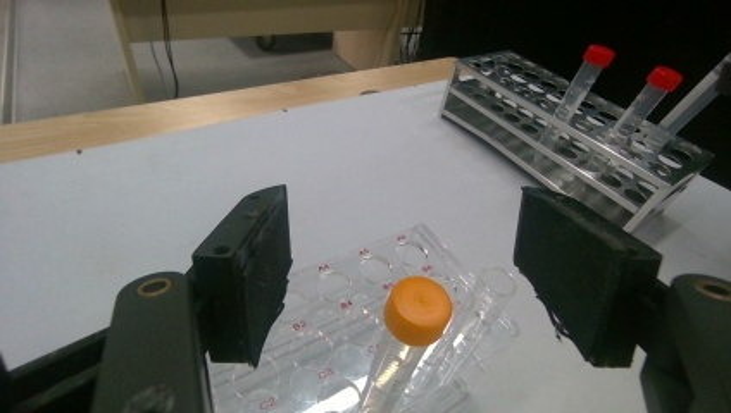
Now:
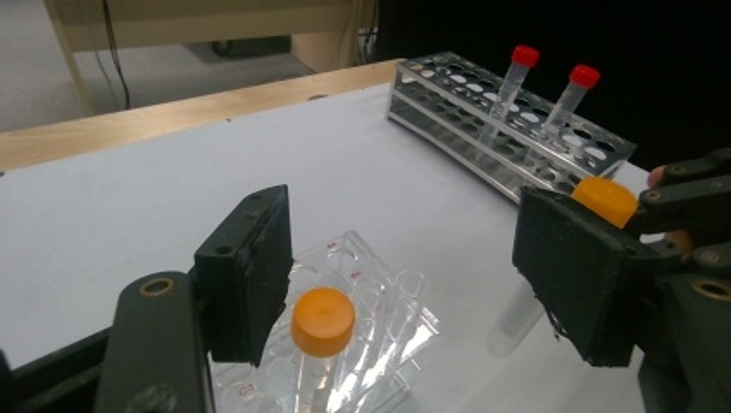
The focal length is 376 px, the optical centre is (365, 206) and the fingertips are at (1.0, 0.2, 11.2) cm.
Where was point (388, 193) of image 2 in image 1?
[443, 191]
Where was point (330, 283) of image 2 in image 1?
[408, 273]
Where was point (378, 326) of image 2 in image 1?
[453, 321]
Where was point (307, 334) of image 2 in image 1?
[406, 321]
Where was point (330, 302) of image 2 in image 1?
[427, 290]
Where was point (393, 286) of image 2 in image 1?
[466, 283]
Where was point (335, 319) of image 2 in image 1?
[434, 307]
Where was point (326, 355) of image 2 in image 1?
[422, 344]
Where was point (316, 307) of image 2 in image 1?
[413, 294]
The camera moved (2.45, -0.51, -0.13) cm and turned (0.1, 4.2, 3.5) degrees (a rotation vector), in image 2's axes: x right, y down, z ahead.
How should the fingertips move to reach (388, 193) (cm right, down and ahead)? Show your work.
Match in image 1: (443, 191)
Lens distortion: small
Corrected for the turn = (443, 191) rotated by (-0.1, -4.2, -3.5) degrees = (414, 188)
Parallax in x = 414 - 388 = 26 px
Pixels from centre = 414 - 365 = 49 px
Depth = (focal length * move right - pixels from centre * move ahead) / parallax = (376 * 2.45 - 49 * (-0.13)) / 26 = (921.2 - (-6.37)) / 26 = 927.57 / 26 = 35.7 cm
Right of the camera = (x - centre x) * depth / focal length = (388 - 365) * 35.7 / 376 = 2.2 cm
Down from the camera = (y - centre y) * depth / focal length = (193 - 206) * 35.7 / 376 = -1.2 cm
Offset = (right, down, depth) - fingertips = (2.2, -1.2, 35.7) - (1.0, 0.2, 11.2) = (1.2, -1.4, 24.5) cm
Between the fingers? no
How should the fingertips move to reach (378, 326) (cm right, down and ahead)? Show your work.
Match in image 1: (453, 321)
Lens distortion: small
Corrected for the turn = (453, 321) rotated by (-0.1, -4.2, -3.5) degrees = (431, 315)
Parallax in x = 431 - 378 = 53 px
Pixels from centre = 431 - 365 = 66 px
Depth = (focal length * move right - pixels from centre * move ahead) / parallax = (376 * 2.45 - 66 * (-0.13)) / 53 = (921.2 - (-8.58)) / 53 = 929.78 / 53 = 17.5 cm
Right of the camera = (x - centre x) * depth / focal length = (378 - 365) * 17.5 / 376 = 0.6 cm
Down from the camera = (y - centre y) * depth / focal length = (326 - 206) * 17.5 / 376 = 5.6 cm
Offset = (right, down, depth) - fingertips = (0.6, 5.6, 17.5) - (1.0, 0.2, 11.2) = (-0.4, 5.4, 6.3) cm
Between the fingers? no
